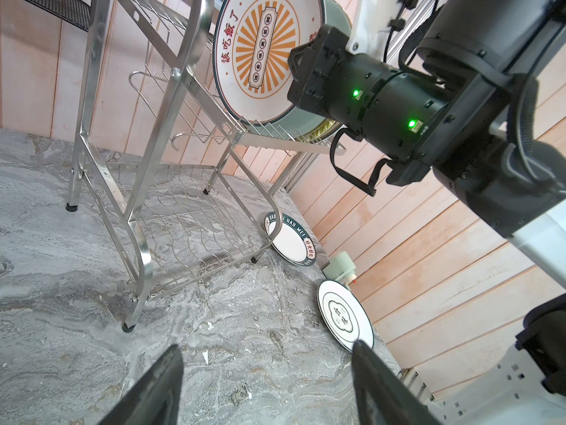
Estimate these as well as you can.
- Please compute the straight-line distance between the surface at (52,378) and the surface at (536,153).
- It comes to 50.6 cm.
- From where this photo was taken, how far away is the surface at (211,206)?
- Roughly 63.7 cm from the viewpoint.
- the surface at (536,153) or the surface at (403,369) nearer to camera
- The surface at (536,153) sits closer.
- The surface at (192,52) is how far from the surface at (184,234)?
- I get 39.9 cm.
